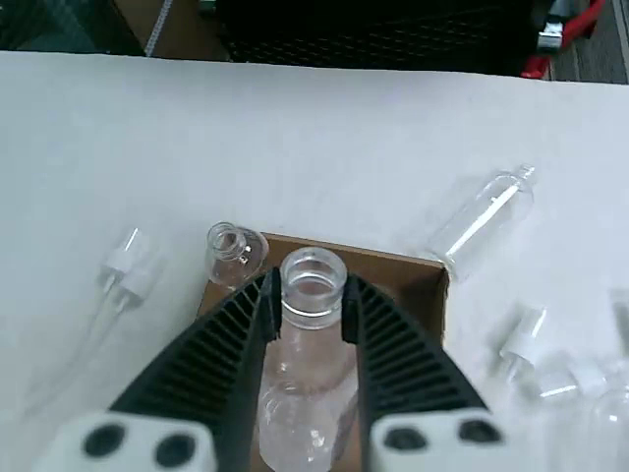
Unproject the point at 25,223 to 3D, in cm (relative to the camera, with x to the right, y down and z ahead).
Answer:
(-27.3, -1.2, 40.5)

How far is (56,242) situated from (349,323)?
0.359m

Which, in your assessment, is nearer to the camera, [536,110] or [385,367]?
[385,367]

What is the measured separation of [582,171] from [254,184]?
0.289 meters

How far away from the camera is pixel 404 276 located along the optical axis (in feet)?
1.007

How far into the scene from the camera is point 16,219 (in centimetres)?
40.8

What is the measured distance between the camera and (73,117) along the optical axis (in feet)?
1.526

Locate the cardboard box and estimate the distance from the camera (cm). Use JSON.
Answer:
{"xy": [426, 271], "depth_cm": 29.6}

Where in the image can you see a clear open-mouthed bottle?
[314,268]

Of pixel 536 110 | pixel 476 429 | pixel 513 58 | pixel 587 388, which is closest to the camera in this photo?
pixel 476 429

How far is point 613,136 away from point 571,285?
0.520 ft

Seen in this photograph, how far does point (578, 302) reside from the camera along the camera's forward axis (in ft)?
1.092

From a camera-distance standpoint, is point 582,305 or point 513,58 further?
point 513,58

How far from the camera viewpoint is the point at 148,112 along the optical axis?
460 mm

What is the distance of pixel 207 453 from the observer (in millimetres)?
72

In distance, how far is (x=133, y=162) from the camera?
1.411ft

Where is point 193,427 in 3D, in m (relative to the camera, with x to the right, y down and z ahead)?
(-0.023, 0.033, 0.076)

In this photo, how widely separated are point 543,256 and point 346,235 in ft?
0.517

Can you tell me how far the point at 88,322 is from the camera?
0.354m
